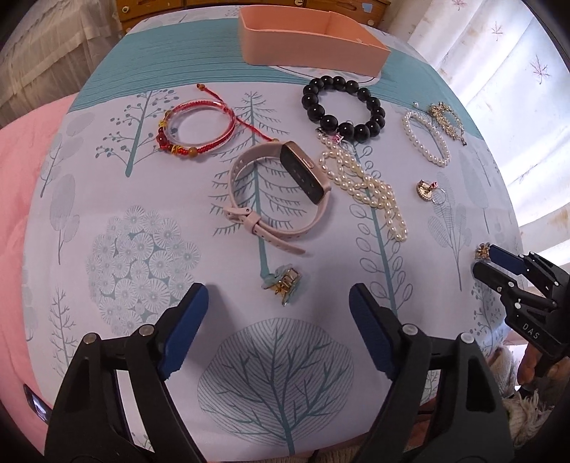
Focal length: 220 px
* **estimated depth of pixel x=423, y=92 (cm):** 24.6
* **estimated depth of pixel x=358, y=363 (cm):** 11.7
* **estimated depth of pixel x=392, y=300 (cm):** 13.4
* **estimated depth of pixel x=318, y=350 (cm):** 11.8
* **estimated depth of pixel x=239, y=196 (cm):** 14.1
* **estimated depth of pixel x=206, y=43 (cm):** 20.5
